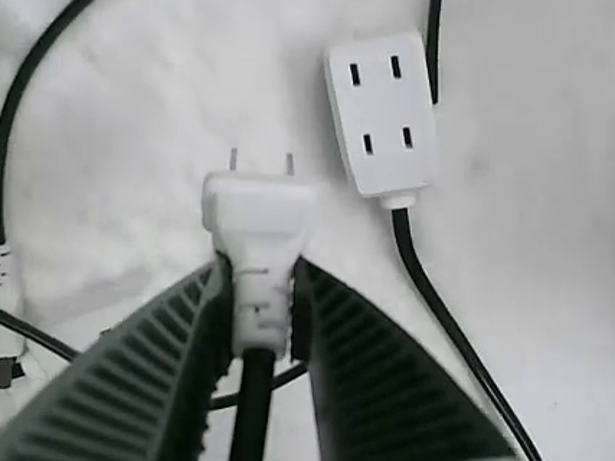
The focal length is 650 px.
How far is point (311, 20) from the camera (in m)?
0.213
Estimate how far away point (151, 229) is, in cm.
23.5
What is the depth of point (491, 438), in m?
0.085
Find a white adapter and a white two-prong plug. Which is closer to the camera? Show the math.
White adapter: pixel (375, 77), depth: about 20.8 cm
White two-prong plug: pixel (259, 216), depth: about 12.7 cm
Compare the depths: 12.7 < 20.8
Closer to the camera: white two-prong plug
